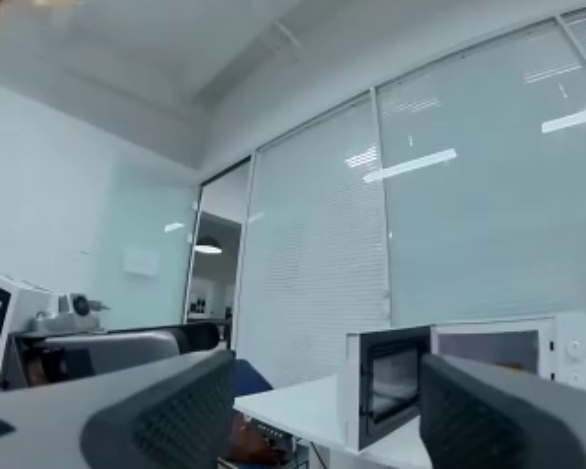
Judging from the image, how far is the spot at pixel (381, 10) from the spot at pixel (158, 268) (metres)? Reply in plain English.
The segment joining the spot at pixel (381, 10) and the spot at pixel (158, 268) has a length of 2.70 m.
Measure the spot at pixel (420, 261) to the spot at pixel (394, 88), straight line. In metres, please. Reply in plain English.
Taking depth into account, the spot at pixel (420, 261) and the spot at pixel (394, 88) are 0.98 m apart.
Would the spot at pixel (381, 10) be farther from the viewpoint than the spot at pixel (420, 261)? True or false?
True
